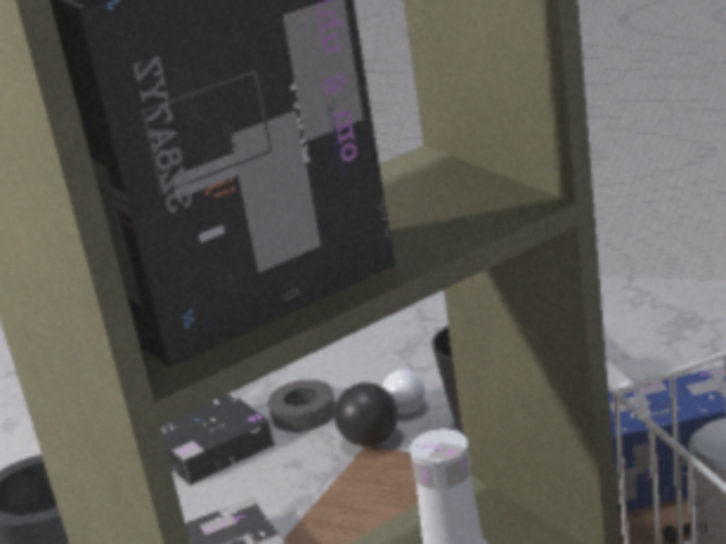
- camera range gap the surface at (410, 521) over the surface at (230, 202) (centimetres): 33.7
- camera range gap the surface at (561, 410) over the surface at (100, 285) (centimetres): 29.7
- camera range gap the surface at (616, 346) over the surface at (580, 530) (centimetres): 28.7
- the surface at (400, 202) depth (centimetres): 105.1
- est. distance the surface at (561, 410) to the surface at (100, 285) (centimetres): 41.9
- estimated 3D distance, the surface at (580, 530) to the surface at (616, 346) (centimetres): 32.3
